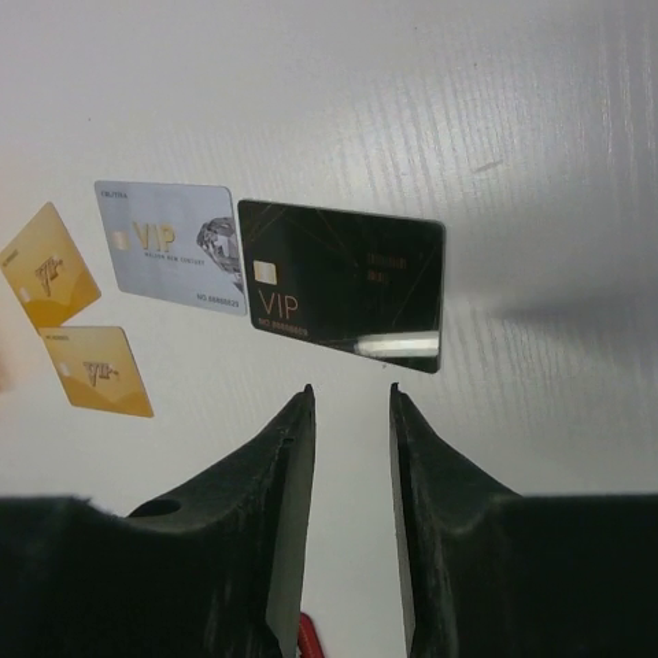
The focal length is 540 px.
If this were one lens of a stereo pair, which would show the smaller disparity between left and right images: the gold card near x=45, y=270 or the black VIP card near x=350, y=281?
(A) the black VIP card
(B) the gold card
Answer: (B)
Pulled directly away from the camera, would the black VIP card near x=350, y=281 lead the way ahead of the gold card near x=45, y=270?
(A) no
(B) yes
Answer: (A)
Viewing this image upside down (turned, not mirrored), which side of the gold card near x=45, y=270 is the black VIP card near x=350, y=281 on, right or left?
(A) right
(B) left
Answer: (B)
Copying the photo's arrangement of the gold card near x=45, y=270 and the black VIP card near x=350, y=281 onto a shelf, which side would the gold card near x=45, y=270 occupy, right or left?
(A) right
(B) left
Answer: (B)
